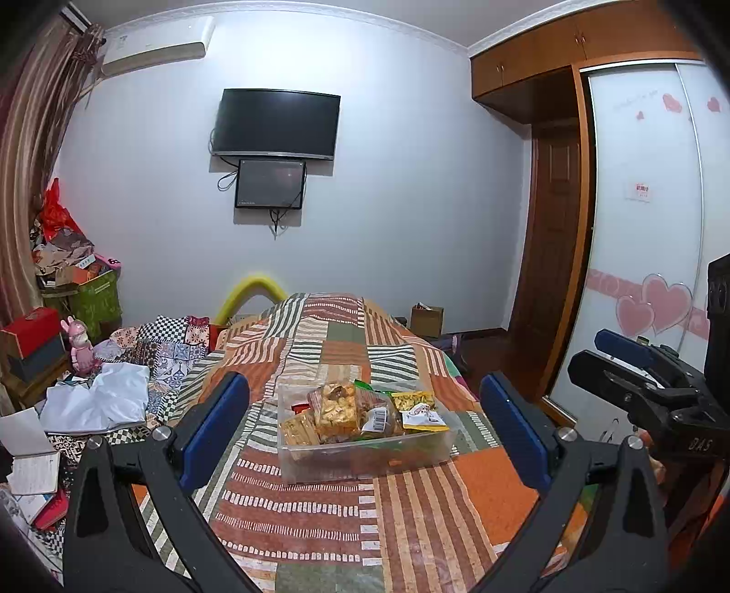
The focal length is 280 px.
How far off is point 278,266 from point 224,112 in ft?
3.33

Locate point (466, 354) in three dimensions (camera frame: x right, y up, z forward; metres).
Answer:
(0.794, -0.470, 2.091)

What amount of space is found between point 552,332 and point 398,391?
75.36 inches

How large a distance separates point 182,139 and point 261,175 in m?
0.60

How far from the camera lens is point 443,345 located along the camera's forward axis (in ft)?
5.64

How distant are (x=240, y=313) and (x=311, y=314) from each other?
1.00 m

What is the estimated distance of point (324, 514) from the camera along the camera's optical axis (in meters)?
0.26

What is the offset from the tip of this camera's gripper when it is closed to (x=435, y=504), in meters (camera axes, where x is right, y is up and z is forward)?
(0.089, -0.230, 0.143)

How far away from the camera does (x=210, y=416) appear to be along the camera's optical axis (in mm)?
80

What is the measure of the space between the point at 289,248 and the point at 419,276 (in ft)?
3.05

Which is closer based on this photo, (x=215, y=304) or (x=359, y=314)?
(x=359, y=314)

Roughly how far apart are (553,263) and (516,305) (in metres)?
0.55

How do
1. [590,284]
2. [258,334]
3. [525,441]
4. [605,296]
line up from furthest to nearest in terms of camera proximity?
[590,284] → [605,296] → [258,334] → [525,441]

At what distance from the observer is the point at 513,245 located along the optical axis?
7.341ft

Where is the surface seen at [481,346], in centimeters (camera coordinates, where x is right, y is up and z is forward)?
(99.8, -44.5, 224.9)

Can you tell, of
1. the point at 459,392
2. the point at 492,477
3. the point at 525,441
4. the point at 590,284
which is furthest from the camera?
the point at 590,284

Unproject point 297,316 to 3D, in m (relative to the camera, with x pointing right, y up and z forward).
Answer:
(-0.206, -0.065, 0.832)

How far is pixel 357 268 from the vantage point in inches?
71.77

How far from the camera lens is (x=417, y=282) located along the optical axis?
2.00 m

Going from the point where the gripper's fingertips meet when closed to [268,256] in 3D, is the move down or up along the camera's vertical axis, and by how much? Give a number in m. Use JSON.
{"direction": "up", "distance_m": 0.268}

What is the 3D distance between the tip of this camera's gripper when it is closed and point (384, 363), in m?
0.52

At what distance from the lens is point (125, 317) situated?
134.8cm

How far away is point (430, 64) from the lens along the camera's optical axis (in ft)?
5.07

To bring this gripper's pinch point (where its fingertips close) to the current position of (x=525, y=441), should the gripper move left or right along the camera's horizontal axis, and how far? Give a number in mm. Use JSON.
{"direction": "right", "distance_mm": 54}

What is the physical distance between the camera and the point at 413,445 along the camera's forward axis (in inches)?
13.19

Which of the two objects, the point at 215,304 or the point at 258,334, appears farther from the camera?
the point at 215,304

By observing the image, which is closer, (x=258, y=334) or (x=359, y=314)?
(x=258, y=334)
